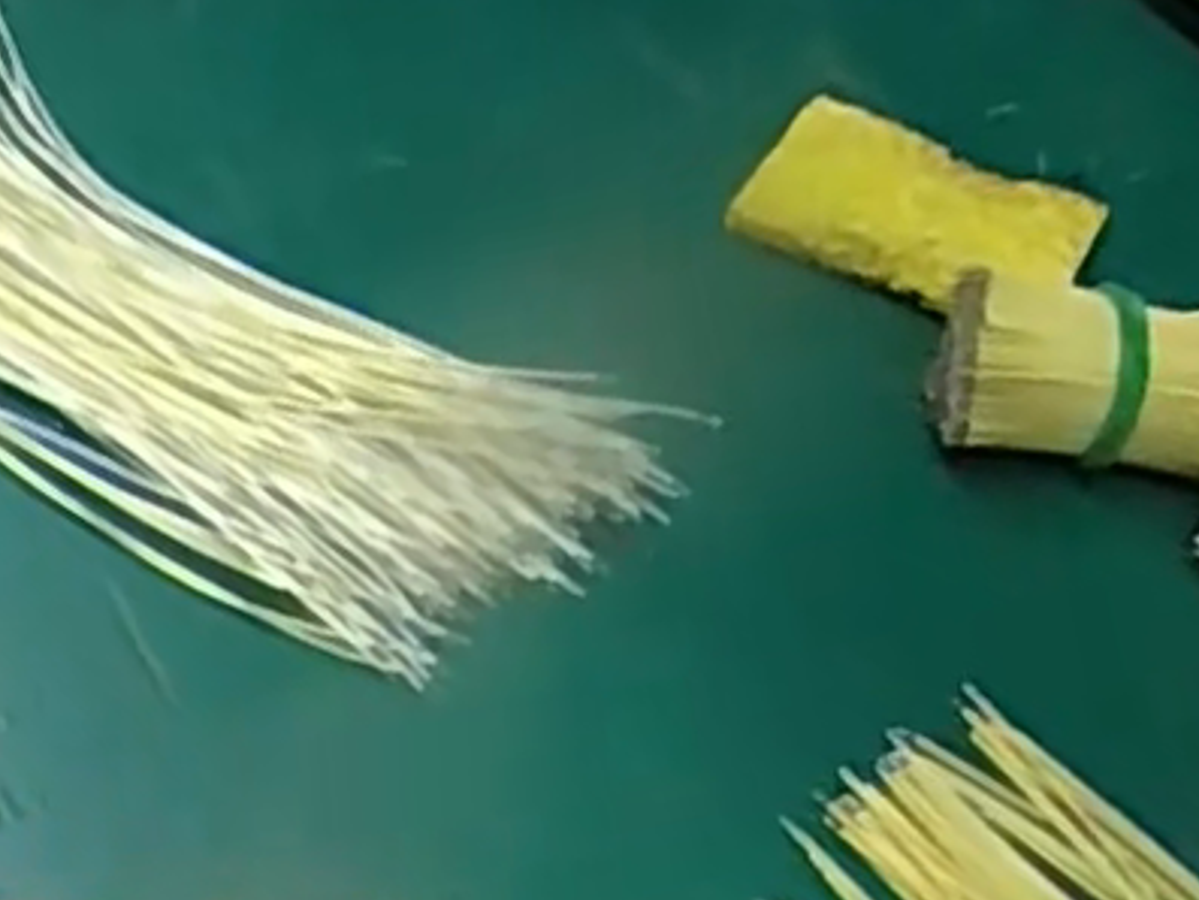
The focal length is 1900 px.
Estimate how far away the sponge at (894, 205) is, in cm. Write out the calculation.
Edges: (762, 157), (1076, 279)
Actual size ≈ 5.7 cm
Size in the image = sqrt((1076 - 762)^2 + (279 - 157)^2) = 337 px
Distance from the camera = focal length * actual size / size in the image = 1900 * 5.7 / 337 = 32.1 cm
